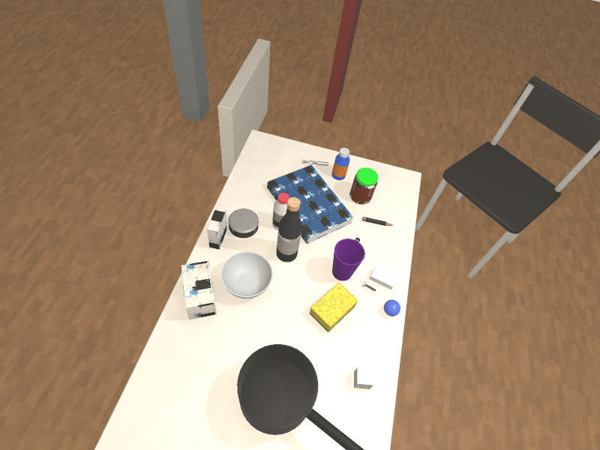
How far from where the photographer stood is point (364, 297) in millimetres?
1107

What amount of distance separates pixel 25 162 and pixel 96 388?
1.411 meters

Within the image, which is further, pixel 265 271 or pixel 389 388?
pixel 265 271

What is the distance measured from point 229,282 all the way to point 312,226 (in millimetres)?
288

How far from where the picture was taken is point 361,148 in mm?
2695

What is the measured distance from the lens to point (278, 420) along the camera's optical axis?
90.9 cm

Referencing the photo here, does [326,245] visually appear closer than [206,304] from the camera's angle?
No

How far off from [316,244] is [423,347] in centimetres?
107.4

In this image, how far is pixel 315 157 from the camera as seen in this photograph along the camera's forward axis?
54.70 inches

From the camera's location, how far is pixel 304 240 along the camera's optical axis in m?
1.192

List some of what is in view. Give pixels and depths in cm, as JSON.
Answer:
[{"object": "sponge", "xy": [333, 307], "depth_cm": 103.9}, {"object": "jar", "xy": [364, 185], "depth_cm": 121.8}, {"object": "box", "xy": [198, 290], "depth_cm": 99.3}, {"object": "bowl", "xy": [247, 274], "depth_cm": 110.6}]

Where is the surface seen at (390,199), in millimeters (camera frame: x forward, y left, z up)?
(1315, -287, 82)

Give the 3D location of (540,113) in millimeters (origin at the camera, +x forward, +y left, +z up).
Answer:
(1889, -1098, 509)

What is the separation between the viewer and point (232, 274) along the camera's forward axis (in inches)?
43.08

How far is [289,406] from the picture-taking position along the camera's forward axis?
3.042 feet

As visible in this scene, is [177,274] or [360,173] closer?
[360,173]

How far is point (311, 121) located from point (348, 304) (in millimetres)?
1971

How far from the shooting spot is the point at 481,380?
189.3 cm
